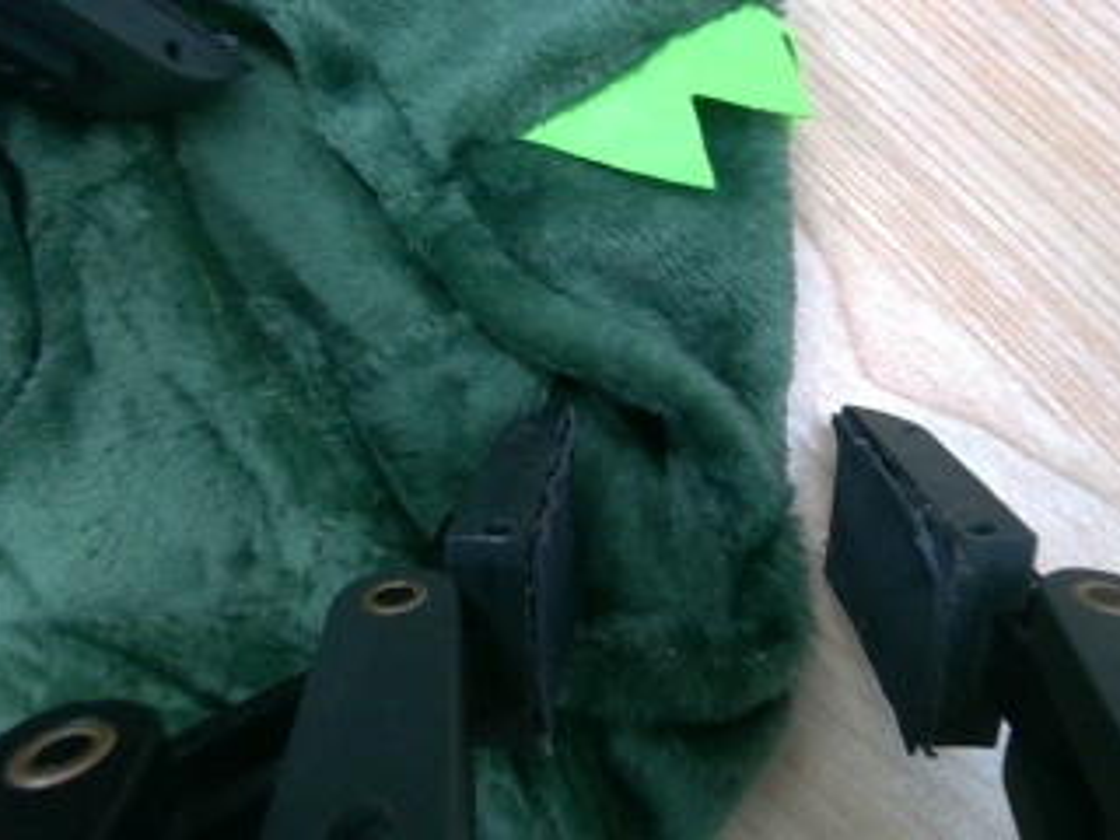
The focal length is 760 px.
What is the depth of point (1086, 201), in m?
0.117
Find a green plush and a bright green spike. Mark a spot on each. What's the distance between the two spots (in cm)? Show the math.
Green plush: pixel (295, 281), depth ≈ 10.0 cm
Bright green spike: pixel (631, 131), depth ≈ 9.1 cm
Difference in the image plane ≈ 4.7 cm
Depth difference = 10.0 - 9.1 = 0.9 cm
Distance = sqrt(difference in the image plane^2 + depth difference^2) = sqrt(4.7^2 + 0.9^2) = 4.8 cm
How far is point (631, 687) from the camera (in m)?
0.087
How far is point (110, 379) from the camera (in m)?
0.096
